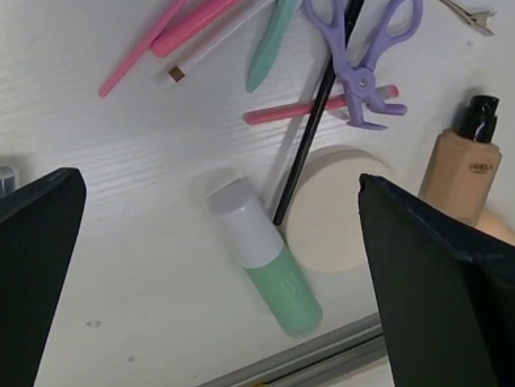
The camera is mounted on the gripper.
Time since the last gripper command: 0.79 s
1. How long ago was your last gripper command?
0.79 s
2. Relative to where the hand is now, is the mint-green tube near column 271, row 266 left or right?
Should be right.
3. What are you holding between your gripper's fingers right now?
Nothing, it looks empty
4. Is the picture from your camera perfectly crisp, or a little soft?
A little soft
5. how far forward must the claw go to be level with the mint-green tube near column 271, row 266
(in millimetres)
Roughly 53 millimetres ahead of the tips.
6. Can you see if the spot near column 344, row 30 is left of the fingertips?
No.
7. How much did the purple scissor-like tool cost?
Can't tell from the photo
